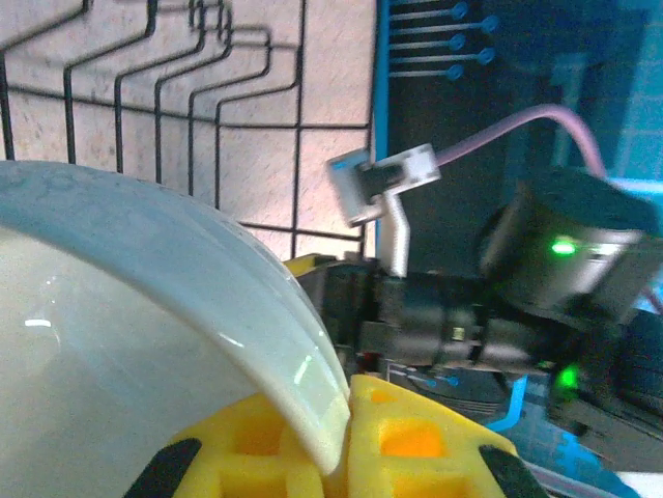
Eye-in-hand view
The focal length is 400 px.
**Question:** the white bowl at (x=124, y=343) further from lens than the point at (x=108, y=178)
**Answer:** Yes.

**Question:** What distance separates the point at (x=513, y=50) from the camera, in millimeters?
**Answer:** Roughly 507 mm from the viewpoint.

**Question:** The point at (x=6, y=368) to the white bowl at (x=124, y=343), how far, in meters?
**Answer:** About 0.030 m apart.

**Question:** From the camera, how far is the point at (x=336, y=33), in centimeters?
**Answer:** It's 43.4 cm away.

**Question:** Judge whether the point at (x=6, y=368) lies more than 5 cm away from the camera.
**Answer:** Yes.

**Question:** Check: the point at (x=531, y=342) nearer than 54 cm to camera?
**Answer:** Yes.

